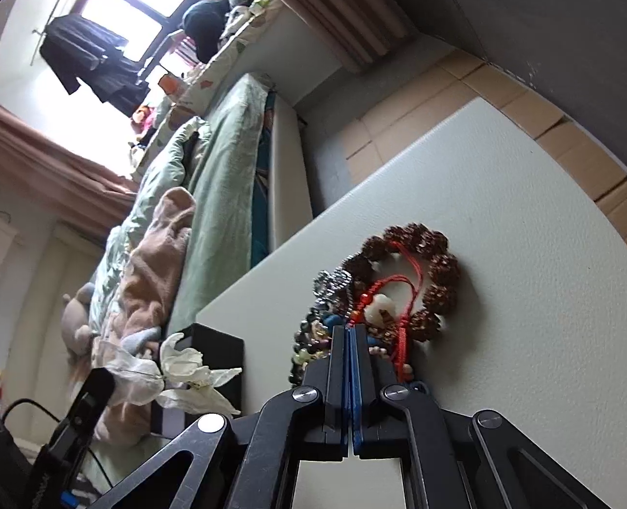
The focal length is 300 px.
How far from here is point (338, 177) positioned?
1132mm

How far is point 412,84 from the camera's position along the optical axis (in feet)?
3.467

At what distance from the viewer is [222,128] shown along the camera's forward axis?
0.960 meters

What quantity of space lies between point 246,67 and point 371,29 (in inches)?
27.23

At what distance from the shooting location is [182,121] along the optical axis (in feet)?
5.142

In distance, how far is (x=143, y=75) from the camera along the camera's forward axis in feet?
4.525

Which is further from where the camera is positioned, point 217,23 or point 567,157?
point 217,23

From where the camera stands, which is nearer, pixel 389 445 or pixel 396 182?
pixel 389 445

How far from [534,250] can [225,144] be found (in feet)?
2.745

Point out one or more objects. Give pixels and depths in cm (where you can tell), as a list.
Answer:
- white table (559,294): 11.3 cm
- silver chain (331,284)
- brown seed-bead bracelet (440,272)

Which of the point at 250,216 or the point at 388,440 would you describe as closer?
the point at 388,440

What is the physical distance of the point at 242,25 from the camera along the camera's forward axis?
126.7 cm

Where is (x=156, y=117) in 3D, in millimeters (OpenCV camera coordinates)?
(-1254, -1064, 1942)

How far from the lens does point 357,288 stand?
8.08 inches

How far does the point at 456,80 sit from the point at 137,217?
1.237 metres

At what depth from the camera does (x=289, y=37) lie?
1280 mm

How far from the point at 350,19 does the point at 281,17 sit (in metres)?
0.366

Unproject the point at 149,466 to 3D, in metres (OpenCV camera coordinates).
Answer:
(-0.041, 0.049, 0.050)
